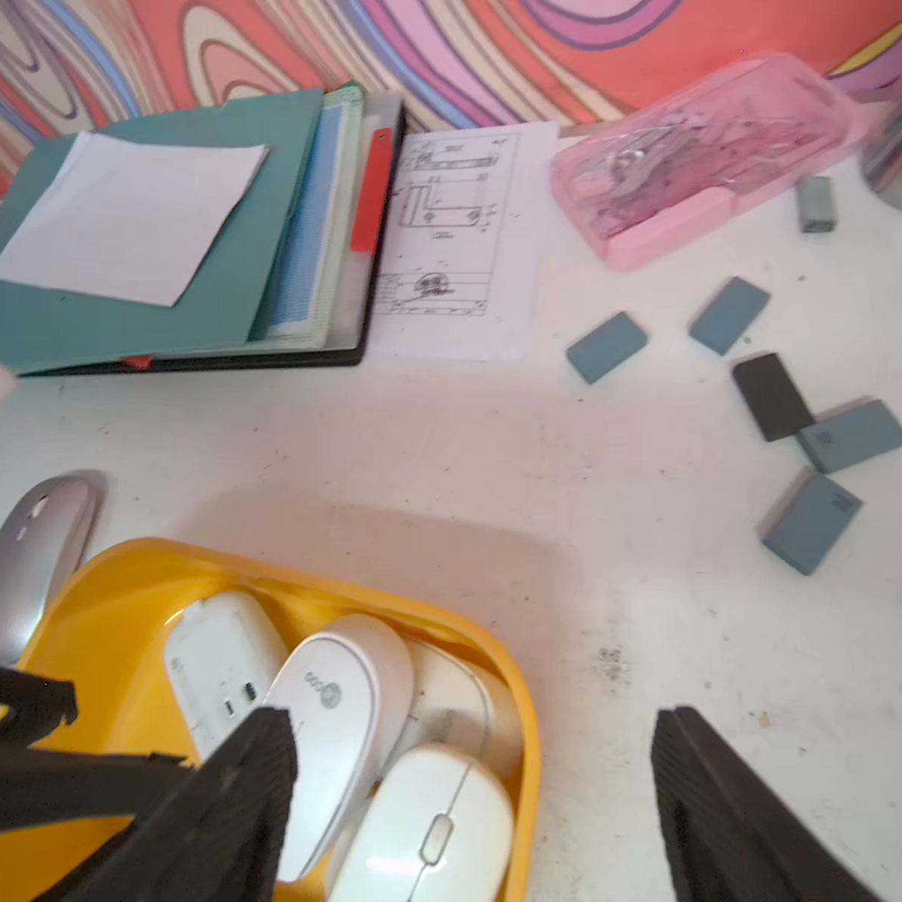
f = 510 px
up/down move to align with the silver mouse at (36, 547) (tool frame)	4.1 inches down.
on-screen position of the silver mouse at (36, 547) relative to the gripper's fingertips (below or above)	Above.
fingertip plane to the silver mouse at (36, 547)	7.6 inches.
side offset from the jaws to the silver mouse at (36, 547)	11.1 inches left.
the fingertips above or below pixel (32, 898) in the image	Above.
